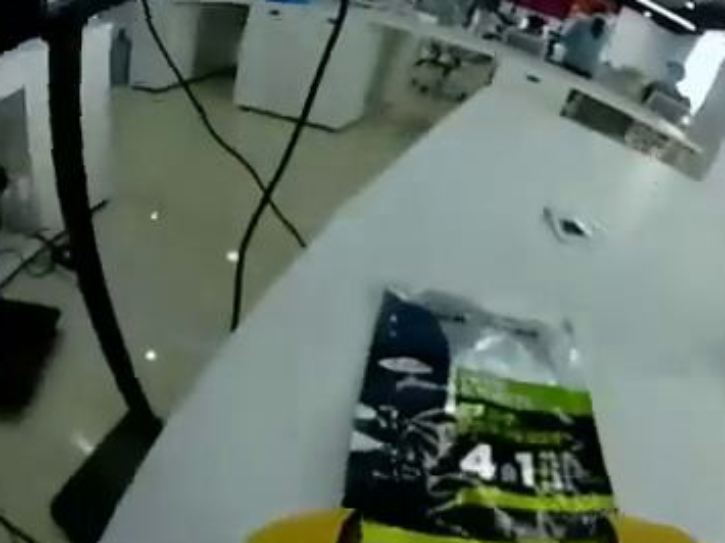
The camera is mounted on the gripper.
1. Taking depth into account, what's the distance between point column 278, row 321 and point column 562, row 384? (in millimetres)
158
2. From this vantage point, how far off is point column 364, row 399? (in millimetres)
190
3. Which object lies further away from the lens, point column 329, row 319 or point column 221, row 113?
point column 221, row 113
